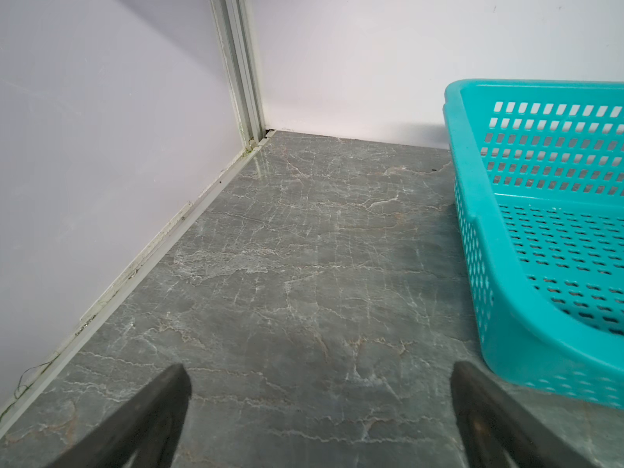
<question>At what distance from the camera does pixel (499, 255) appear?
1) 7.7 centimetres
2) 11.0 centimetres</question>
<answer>2</answer>
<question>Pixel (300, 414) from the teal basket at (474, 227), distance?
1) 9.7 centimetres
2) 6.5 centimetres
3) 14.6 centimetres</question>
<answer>3</answer>
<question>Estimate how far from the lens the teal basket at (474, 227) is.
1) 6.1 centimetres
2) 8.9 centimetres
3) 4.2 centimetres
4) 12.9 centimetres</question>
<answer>4</answer>
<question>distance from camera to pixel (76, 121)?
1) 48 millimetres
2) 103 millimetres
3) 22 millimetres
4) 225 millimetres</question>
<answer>4</answer>
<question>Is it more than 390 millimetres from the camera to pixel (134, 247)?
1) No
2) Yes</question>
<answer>1</answer>
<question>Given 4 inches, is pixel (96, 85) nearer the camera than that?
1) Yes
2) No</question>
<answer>2</answer>
